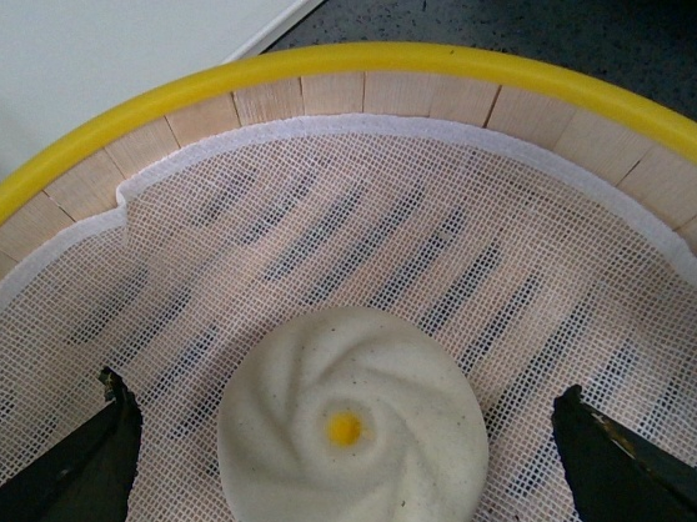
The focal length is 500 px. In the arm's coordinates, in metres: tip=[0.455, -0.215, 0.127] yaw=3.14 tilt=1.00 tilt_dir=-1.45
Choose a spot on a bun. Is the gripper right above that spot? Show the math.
Bun: pixel (351, 442)
Going straight down, the gripper lands at: (340, 412)
Error right in the image ≈ 0.002 m
Error up in the image ≈ -0.008 m
Image right, in the arm's axes = (cos(yaw), sin(yaw)) = (cos(3.14), sin(3.14)) = (-1.000, 0.002)
Image up, in the arm's axes = (-sin(yaw), cos(yaw)) = (-0.002, -1.000)
Move = error right · image right + error up · image up = 0.002 · (-1.000, 0.002) + (-0.008) · (-0.002, -1.000) = (-0.002, 0.008) m
New position = tip + move = (0.455, -0.215) + (-0.002, 0.008) = (0.453, -0.207) m
Length of the move = √((-0.002)² + 0.008²) = 0.008 m
Lined up (within 0.02 m)? 0.008 < 0.02, so yes
